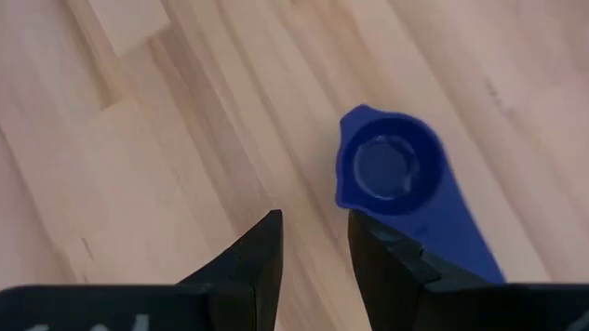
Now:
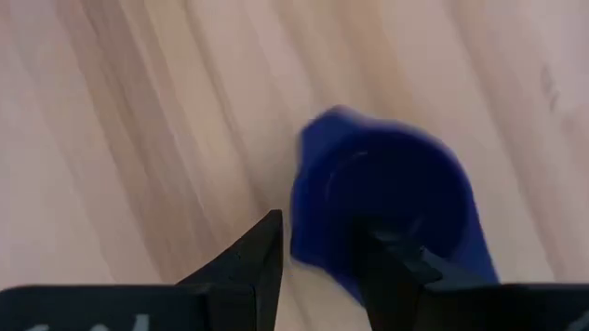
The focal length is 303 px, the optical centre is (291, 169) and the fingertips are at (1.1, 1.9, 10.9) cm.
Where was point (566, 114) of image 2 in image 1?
[511, 112]
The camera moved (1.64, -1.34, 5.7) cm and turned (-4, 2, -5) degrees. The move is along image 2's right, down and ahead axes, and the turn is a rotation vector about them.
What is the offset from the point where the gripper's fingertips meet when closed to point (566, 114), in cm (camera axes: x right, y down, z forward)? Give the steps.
Match in image 1: (511, 112)
Lens distortion: small
With the camera's turn undone = (511, 112) rotated by (4, -2, 5) degrees = (503, 110)
Parallax in x = 503 − 566 = -63 px
Pixels from centre = 503 − 291 = 212 px
Depth = (focal length × move right − pixels from centre × move ahead) / parallax = (303 × 1.64 − 212 × 5.7) / (-63) = (496.92 − 1208.4) / (-63) = -711.48 / (-63) = 11.3 cm
Right of the camera ≈ 10.4 cm
Down from the camera ≈ -2.1 cm
From the fingertips = (right, down, depth) − fingertips = (10.4, -2.1, 11.3) − (1.1, 1.9, 10.9) = (9.3, -4.0, 0.4) cm
Between the fingers? no
